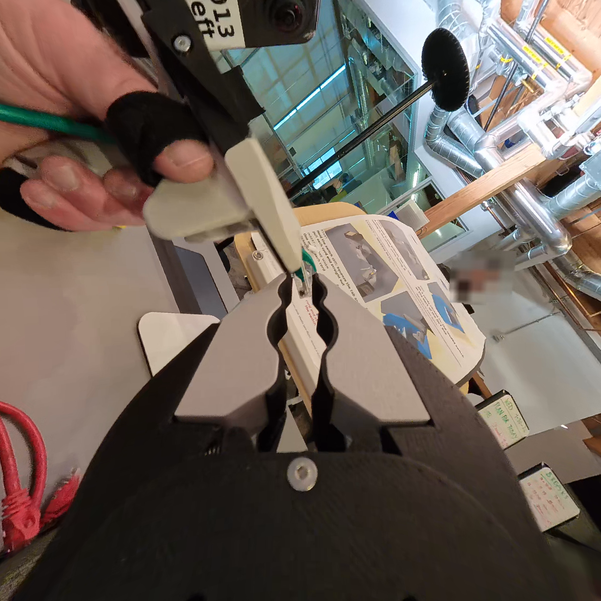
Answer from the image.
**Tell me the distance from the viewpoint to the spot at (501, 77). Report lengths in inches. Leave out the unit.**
119.2

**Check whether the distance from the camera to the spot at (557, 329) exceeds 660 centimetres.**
No

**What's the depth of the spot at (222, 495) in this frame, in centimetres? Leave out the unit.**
4.7

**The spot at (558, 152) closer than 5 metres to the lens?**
Yes

